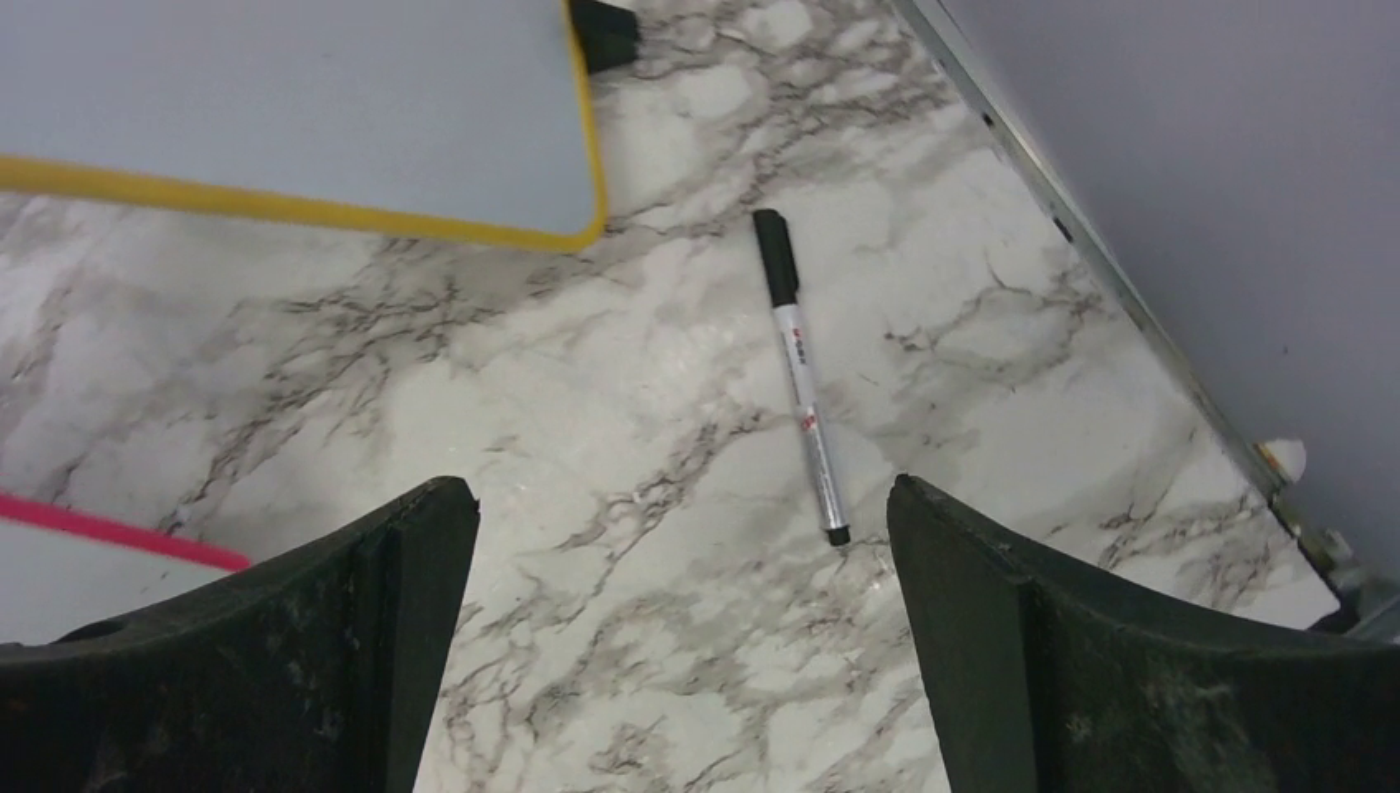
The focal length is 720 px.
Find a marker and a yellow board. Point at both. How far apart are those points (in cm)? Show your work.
Marker: at (770, 227), depth ≈ 29.9 cm
Yellow board: at (197, 194), depth ≈ 17.1 cm
Offset across the image ≈ 15.1 cm
Depth offset = 29.9 - 17.1 = 12.8 cm
Straight-line distance = sqrt(offset across the image^2 + depth offset^2) = sqrt(15.1^2 + 12.8^2) = 19.8 cm
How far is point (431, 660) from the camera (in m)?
0.126
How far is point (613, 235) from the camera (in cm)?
30.7
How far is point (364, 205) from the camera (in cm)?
20.3
